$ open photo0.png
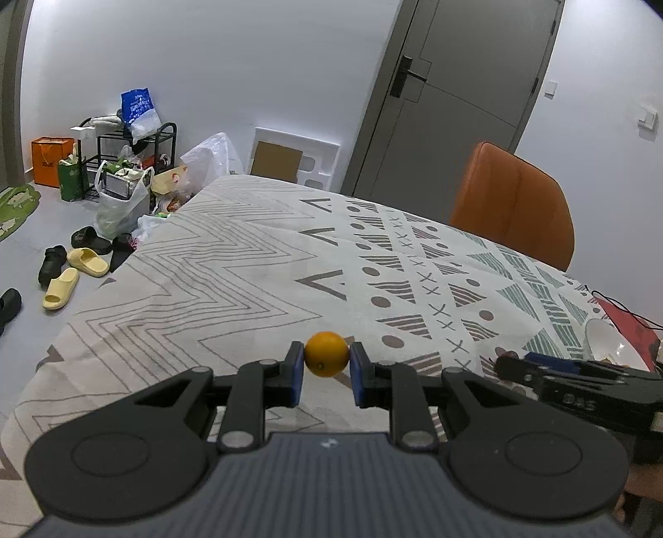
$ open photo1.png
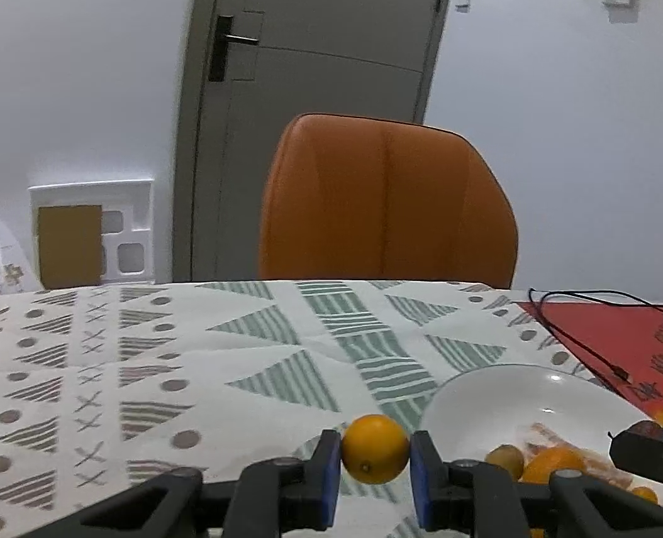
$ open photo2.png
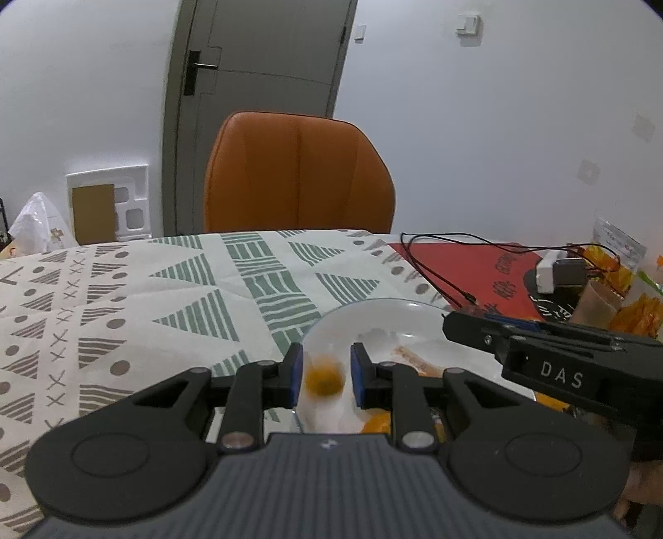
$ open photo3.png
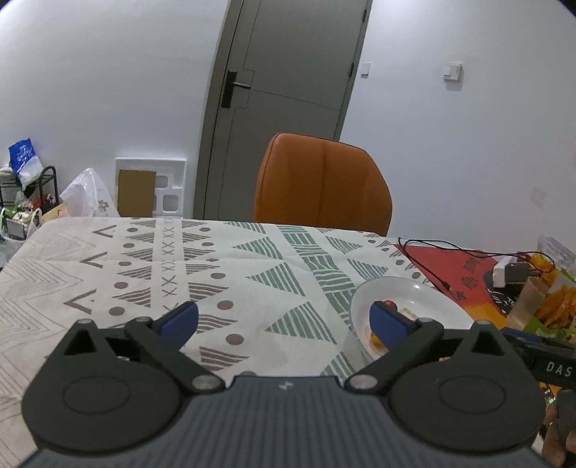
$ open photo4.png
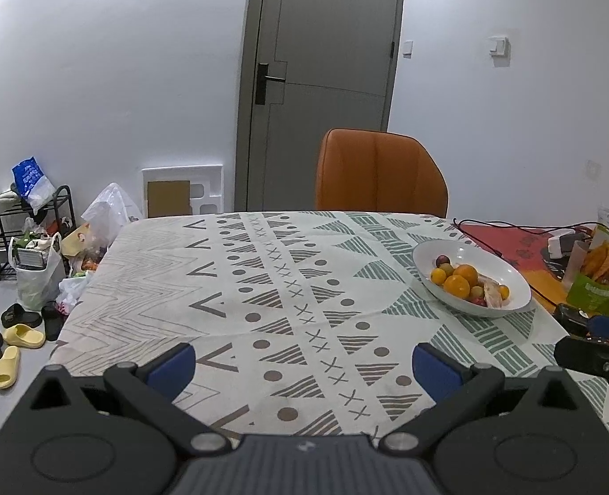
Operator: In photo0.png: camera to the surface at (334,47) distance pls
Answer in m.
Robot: 1.214
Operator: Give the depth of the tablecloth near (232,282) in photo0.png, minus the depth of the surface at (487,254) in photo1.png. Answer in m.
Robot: -0.560
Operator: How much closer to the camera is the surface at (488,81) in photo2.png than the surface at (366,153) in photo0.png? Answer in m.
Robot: 0.834
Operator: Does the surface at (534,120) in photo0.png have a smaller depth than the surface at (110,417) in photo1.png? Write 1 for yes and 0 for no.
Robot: 0
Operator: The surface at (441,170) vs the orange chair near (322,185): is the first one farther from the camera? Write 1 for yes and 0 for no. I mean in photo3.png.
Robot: 1
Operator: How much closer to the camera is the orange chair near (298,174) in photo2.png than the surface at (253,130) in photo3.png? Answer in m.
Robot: 0.837
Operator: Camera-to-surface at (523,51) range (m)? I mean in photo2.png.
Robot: 0.562
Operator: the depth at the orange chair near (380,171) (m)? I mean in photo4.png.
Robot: 1.004
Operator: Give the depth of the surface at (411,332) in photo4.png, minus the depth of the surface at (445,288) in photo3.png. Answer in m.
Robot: -0.070
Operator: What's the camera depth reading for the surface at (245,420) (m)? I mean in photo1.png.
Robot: 0.286
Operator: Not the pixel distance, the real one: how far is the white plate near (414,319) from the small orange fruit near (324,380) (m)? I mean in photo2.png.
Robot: 0.167
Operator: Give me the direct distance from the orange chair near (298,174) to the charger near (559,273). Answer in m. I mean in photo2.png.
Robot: 0.596
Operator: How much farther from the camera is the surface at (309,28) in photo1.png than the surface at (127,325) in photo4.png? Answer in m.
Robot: 1.133
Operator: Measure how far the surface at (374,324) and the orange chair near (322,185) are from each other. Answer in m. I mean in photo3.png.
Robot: 0.713
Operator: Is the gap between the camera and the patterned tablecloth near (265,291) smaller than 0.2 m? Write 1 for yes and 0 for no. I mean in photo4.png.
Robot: 0
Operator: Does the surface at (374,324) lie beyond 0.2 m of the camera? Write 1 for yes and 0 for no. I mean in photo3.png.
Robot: 0
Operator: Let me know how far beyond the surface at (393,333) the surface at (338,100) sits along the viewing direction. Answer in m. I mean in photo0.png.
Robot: 1.148
